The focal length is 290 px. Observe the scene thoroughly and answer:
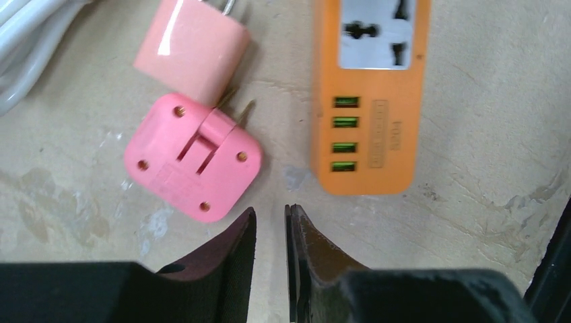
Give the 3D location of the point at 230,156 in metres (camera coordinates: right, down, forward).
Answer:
(-0.032, -0.004, 0.155)

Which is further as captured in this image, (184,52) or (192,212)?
(192,212)

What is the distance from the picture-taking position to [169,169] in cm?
15.6

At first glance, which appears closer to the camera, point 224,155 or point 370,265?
point 224,155

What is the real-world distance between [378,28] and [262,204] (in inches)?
4.52

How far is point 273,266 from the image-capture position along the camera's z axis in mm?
190

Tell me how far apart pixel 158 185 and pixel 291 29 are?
111 mm

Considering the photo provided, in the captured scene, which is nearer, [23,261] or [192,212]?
[192,212]

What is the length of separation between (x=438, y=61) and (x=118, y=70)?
0.179 metres

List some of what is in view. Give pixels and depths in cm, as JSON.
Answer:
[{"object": "square adapter", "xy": [192, 161], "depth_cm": 15.5}, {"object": "charger plug", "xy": [192, 47], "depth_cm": 13.2}, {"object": "power strip", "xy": [371, 168], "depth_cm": 14.4}]

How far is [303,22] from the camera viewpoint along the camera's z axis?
0.510 ft

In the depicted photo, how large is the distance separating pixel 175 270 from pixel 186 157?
90 millimetres

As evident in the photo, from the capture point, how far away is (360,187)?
5.75 inches

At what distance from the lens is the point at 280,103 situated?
6.51 inches

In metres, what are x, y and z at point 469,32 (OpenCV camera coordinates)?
(0.100, -0.073, 0.160)

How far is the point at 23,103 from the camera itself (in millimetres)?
161

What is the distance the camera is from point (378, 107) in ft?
0.449

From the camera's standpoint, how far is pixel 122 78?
0.159m
